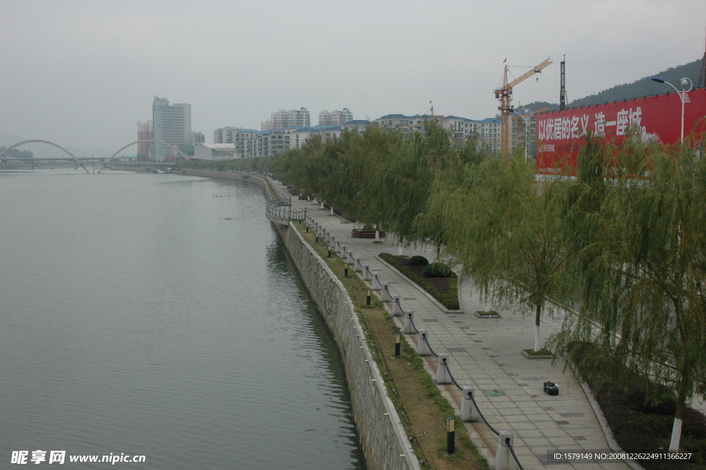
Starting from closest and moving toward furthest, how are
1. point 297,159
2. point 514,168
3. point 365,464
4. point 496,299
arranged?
point 365,464 → point 514,168 → point 496,299 → point 297,159

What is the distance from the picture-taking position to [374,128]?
40.2 meters

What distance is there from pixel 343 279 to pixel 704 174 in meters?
17.7

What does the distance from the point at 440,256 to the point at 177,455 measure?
31.3ft

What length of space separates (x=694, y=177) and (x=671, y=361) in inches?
116

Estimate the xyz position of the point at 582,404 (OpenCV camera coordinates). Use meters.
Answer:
(4.59, 3.39, 12.86)

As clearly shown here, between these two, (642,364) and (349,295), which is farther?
(349,295)

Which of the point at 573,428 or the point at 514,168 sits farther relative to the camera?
the point at 514,168

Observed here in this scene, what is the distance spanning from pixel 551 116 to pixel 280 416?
2945cm

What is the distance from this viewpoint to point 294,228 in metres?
43.3

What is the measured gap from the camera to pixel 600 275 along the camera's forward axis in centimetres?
1009

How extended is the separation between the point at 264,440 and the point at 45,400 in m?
6.99

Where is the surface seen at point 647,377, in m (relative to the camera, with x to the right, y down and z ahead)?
(4.66, 2.26, 10.16)

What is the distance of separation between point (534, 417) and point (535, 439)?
3.31 feet

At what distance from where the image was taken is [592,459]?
10.4 m

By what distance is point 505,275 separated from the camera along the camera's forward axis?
55.0ft

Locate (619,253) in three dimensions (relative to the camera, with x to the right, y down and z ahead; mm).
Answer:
(4077, 285, 9836)

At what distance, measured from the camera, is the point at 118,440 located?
623 inches

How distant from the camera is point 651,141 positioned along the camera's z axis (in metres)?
10.7

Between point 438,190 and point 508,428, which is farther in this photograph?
point 438,190

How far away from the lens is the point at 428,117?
108 feet

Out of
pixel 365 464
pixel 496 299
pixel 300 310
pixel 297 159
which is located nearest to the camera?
pixel 365 464

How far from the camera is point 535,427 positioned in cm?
1166
